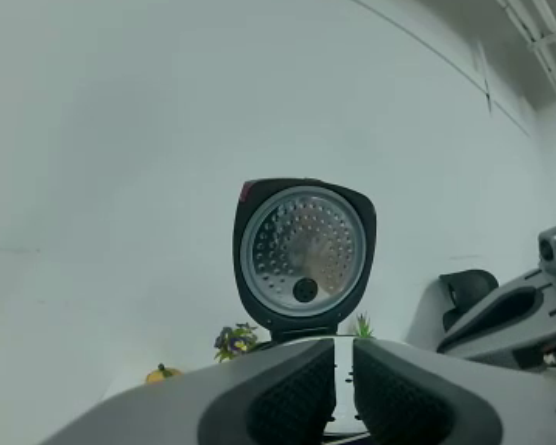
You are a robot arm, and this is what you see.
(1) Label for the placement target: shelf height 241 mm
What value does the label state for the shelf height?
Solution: 241 mm
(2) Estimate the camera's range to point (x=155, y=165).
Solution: around 57.2 cm
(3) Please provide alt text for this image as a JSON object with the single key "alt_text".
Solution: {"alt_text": "An open appliance lid with a dimpled metal inner plate, seen beyond dark gripper fingers against a pale wall"}
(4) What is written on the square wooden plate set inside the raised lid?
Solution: The plate is round and metal, with no visible writing.
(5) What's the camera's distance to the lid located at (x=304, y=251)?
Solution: around 40.6 cm
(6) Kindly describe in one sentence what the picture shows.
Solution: Beyond a gripper's dark fingers, a raised appliance lid with a round, dimpled metal inner plate stands before a plain pale wall, with flowers and greenery behind it.
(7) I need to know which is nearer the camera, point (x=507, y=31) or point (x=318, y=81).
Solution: point (x=318, y=81)
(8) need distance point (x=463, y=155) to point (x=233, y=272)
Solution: around 117.9 cm
